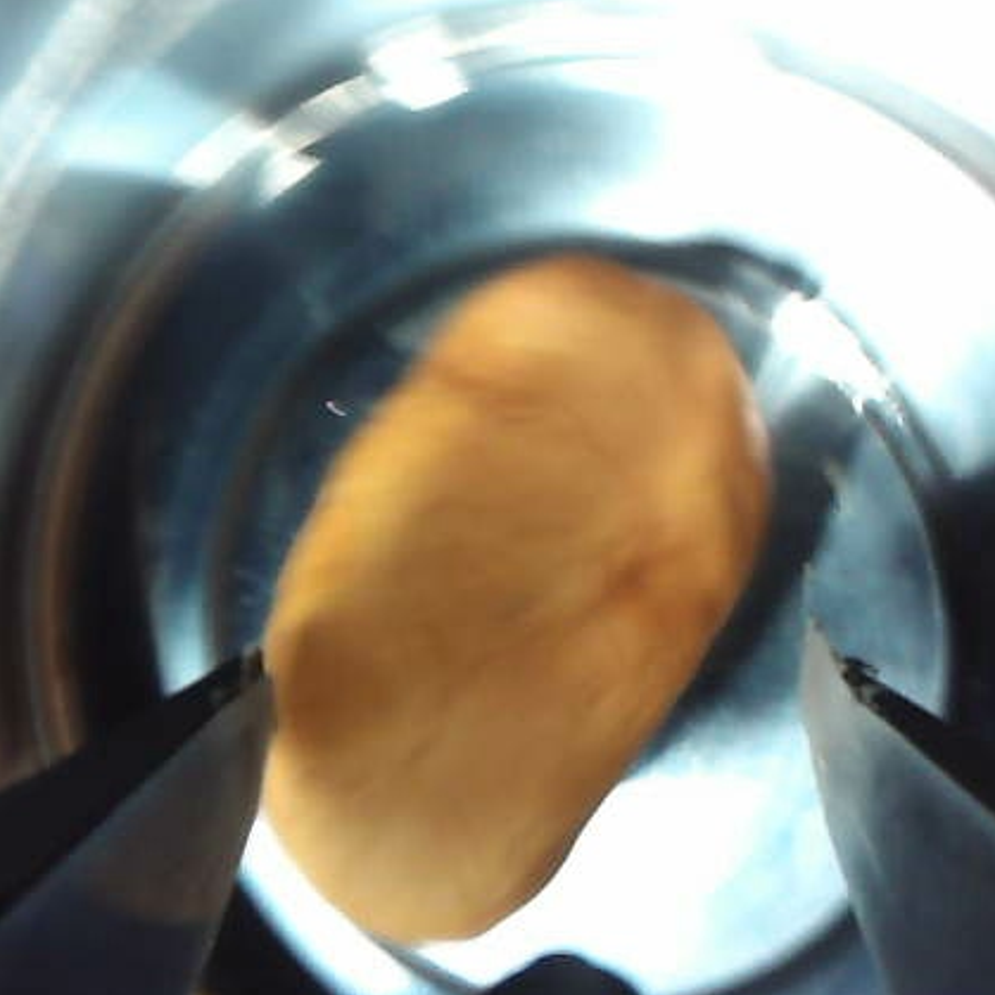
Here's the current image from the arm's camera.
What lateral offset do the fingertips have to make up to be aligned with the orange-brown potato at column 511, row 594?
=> 0.004 meters left
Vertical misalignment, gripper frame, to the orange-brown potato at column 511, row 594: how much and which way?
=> 0.016 meters up
